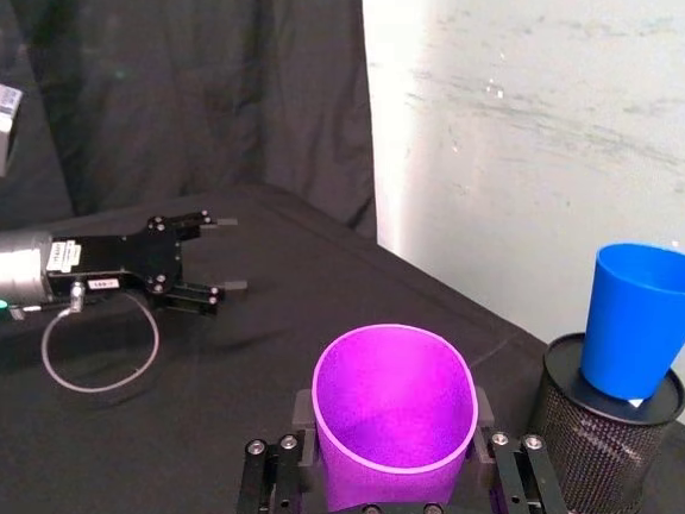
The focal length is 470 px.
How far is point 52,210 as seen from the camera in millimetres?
743

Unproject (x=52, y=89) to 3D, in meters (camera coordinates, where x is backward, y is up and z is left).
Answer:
(-0.685, 0.243, 0.420)

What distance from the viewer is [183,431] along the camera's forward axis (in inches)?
14.83

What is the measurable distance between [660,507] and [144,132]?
80.8cm

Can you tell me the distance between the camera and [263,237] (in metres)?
0.689

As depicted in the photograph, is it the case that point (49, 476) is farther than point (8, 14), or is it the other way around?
point (8, 14)

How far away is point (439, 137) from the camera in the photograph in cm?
89.6

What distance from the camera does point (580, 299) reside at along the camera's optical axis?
0.729m

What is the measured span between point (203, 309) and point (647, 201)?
57.1cm

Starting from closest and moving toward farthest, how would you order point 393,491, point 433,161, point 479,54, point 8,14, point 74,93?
point 393,491 → point 8,14 → point 74,93 → point 479,54 → point 433,161

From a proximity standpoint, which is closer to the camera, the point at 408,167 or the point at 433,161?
the point at 433,161

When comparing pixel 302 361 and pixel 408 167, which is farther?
pixel 408 167

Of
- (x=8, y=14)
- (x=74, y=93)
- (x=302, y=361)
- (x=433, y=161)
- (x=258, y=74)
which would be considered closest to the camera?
(x=302, y=361)

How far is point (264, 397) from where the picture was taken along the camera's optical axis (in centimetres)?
41.0

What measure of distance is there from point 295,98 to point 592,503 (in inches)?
30.39

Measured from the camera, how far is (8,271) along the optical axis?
0.350 m

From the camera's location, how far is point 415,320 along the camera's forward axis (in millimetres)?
512

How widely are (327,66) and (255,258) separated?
16.67 inches

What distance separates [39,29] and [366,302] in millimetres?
586

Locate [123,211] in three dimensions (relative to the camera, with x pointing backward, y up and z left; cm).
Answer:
(-78.2, 7.6, 36.3)

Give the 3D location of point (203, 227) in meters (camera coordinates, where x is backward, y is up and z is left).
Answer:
(-0.439, 0.027, 0.129)

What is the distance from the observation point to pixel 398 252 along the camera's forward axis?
43.78 inches

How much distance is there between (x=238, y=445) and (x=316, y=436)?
0.245 metres
